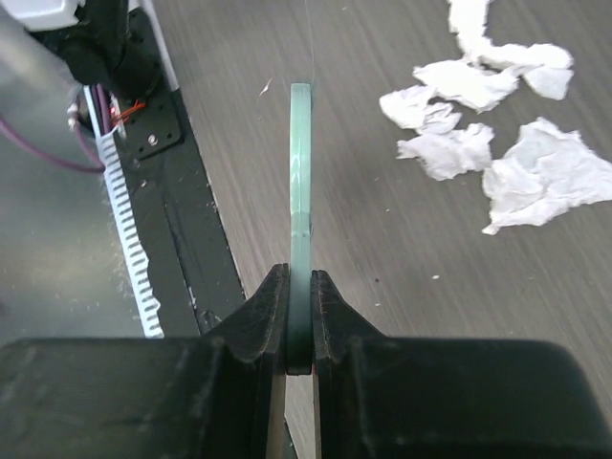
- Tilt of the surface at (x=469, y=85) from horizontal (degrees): 9°
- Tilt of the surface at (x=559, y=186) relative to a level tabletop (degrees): 12°
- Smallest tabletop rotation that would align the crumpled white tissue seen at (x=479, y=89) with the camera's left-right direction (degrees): 25°
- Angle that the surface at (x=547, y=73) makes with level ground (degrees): 26°
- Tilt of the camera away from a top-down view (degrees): 15°
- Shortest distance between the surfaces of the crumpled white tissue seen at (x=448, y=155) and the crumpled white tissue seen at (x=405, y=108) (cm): 1.1 centimeters
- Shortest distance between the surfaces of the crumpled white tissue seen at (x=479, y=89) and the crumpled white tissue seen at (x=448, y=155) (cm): 1.4 centimeters
